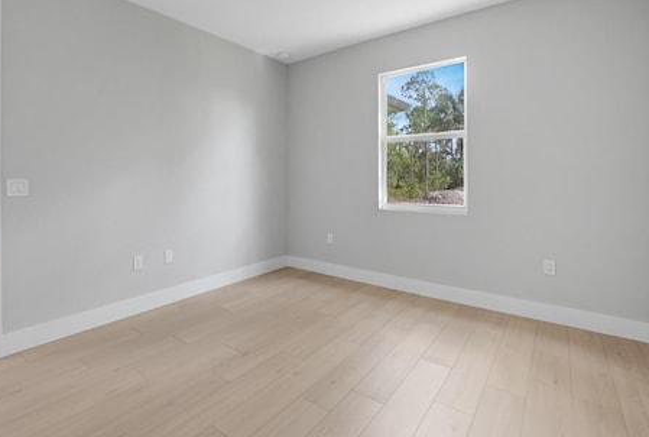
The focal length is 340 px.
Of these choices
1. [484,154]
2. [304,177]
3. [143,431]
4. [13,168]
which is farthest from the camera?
[304,177]

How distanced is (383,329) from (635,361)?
148cm

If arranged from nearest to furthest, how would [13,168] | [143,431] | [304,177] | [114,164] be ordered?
[143,431] → [13,168] → [114,164] → [304,177]

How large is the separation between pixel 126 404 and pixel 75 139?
1.84m

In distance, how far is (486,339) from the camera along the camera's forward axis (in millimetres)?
2659

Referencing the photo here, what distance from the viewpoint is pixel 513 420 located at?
1.81 m

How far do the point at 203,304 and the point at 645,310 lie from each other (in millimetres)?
3299

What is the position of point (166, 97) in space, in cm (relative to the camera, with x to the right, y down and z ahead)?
(-145, -111, 287)

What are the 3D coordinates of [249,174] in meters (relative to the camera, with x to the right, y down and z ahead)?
(-0.90, -0.52, 3.85)

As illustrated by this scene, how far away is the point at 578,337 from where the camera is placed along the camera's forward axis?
2.75 metres

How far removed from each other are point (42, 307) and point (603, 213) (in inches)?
159

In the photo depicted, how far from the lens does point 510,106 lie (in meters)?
2.99

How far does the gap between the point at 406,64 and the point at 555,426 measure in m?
2.96

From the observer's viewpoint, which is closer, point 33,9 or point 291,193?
point 33,9

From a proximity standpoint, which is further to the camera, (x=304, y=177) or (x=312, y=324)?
(x=304, y=177)

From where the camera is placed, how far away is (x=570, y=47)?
9.02ft

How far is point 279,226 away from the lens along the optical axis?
14.3ft

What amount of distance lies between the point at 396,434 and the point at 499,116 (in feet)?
8.41

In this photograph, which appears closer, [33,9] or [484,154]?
[33,9]

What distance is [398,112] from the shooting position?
365 centimetres

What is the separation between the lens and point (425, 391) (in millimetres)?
1993

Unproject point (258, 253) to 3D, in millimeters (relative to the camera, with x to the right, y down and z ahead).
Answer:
(-832, 412, 4057)

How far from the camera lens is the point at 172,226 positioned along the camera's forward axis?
3.03 metres
